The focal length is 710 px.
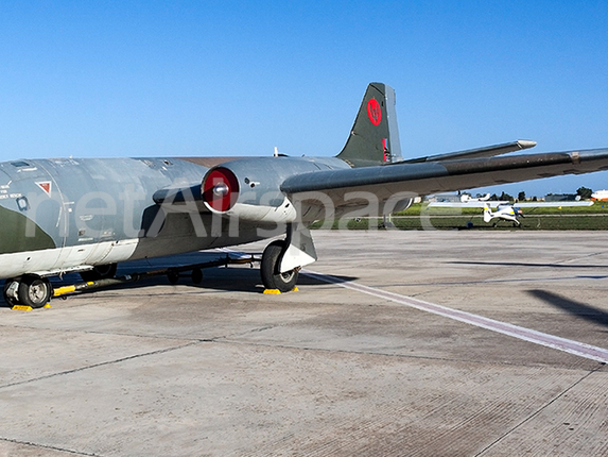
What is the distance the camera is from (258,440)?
206 inches

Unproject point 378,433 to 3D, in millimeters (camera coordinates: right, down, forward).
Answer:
(546, 1518, 5384)

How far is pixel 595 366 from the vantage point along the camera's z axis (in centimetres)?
755

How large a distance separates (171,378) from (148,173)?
24.1ft

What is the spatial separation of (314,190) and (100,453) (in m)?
8.73

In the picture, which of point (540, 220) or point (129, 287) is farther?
point (540, 220)

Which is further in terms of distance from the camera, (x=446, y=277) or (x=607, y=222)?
(x=607, y=222)

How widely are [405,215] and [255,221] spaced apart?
59719 millimetres

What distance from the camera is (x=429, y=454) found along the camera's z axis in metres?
4.93

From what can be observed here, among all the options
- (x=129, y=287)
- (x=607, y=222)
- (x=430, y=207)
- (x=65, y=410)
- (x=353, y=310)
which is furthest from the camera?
(x=430, y=207)

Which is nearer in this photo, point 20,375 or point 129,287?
point 20,375

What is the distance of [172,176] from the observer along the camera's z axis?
14.2 m

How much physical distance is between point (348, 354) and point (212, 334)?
2251mm

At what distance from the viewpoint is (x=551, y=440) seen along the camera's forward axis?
17.1 ft

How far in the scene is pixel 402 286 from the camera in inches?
593

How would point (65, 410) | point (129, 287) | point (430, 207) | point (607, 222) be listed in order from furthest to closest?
point (430, 207) > point (607, 222) > point (129, 287) > point (65, 410)

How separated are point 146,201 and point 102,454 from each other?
345 inches

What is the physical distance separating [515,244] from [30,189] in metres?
20.5

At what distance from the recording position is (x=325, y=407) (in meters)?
6.07

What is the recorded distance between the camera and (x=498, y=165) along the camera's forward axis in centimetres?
1192

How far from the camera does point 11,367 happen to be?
25.2 feet

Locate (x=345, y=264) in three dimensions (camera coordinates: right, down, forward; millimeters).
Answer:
(1188, 1033, 20905)

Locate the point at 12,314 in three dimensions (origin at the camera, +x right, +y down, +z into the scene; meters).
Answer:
(-4.93, 1.45, 11.68)
